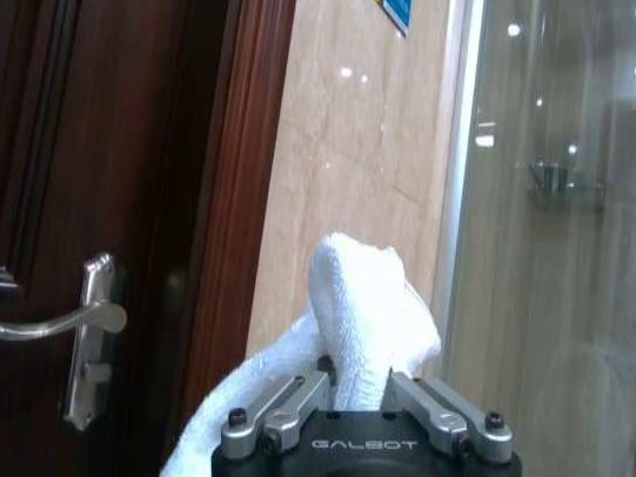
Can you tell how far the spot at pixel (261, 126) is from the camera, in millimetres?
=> Estimated at 456 millimetres.
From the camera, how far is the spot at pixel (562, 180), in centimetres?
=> Approximately 73.4 centimetres.
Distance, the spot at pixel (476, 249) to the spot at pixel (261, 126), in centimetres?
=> About 56.4 centimetres.
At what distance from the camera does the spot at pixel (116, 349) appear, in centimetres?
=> Around 45.6 centimetres.
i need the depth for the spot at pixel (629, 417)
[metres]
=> About 0.609 metres from the camera.
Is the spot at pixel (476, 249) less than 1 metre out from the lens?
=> yep
